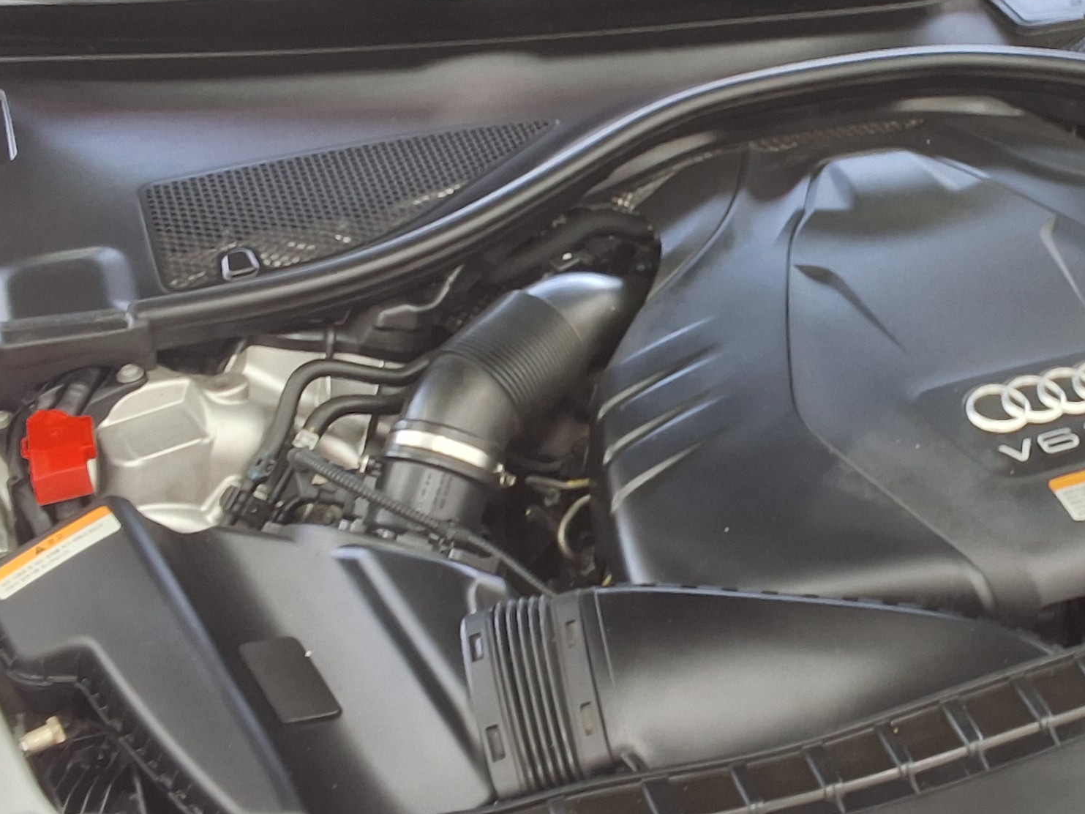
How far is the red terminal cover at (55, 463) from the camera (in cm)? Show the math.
Endpoints: (54, 408), (54, 504)
True size ≈ 6.1 cm
Size in the image = 504 - 408 = 96 px
Focal length ≈ 1930 px
Distance from the camera = focal length * true size / size in the image = 1930 * 6.1 / 96 = 122.6 cm
